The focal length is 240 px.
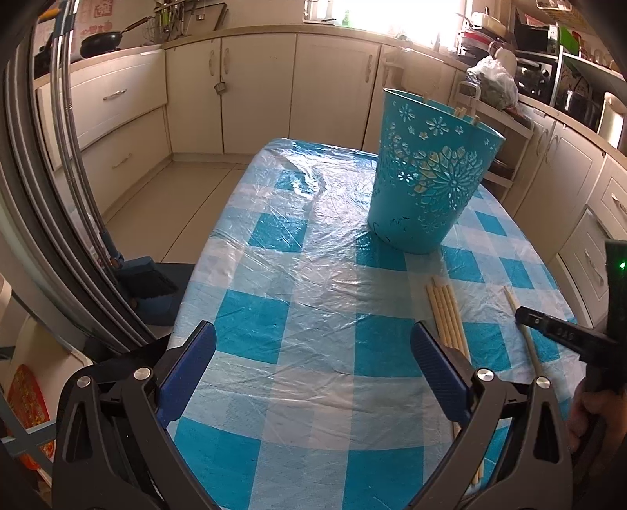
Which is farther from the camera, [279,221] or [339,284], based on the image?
[279,221]

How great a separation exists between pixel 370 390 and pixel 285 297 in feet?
0.336

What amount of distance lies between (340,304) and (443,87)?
1157 millimetres

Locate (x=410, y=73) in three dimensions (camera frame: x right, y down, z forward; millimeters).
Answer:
(396, -724, 700)

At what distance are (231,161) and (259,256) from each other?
3.972 feet

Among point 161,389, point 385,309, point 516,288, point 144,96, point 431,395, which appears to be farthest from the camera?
point 144,96

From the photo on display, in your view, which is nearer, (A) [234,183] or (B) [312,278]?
(B) [312,278]

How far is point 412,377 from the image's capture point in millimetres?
157

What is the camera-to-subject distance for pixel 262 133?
1.109 metres

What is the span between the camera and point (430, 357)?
86 mm

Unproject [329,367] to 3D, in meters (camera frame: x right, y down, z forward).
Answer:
(0.013, 0.081, 0.161)

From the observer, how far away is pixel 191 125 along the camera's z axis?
42.23 inches

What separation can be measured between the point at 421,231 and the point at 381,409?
6.89 inches

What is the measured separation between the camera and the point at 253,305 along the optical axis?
192 mm

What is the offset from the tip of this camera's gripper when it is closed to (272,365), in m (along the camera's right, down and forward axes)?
(-0.027, 0.044, 0.027)

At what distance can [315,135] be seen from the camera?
3.581 ft

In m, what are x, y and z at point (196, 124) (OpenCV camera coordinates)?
(-0.625, -0.711, 1.070)

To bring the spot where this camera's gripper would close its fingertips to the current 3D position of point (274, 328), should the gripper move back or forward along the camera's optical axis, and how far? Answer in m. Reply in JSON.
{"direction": "forward", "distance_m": 0.049}

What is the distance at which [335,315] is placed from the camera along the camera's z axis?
0.195 meters

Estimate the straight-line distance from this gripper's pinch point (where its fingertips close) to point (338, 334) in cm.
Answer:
6.2

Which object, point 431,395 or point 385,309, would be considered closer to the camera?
point 431,395

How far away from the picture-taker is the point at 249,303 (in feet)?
0.632

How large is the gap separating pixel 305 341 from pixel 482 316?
187 millimetres

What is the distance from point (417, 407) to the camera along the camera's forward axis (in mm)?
139

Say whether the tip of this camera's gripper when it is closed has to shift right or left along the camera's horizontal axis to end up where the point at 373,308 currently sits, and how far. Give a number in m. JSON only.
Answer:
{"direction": "right", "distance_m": 0.054}

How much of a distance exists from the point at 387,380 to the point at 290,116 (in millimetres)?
1170

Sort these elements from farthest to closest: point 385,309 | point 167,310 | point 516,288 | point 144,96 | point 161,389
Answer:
point 144,96 → point 167,310 → point 516,288 → point 385,309 → point 161,389
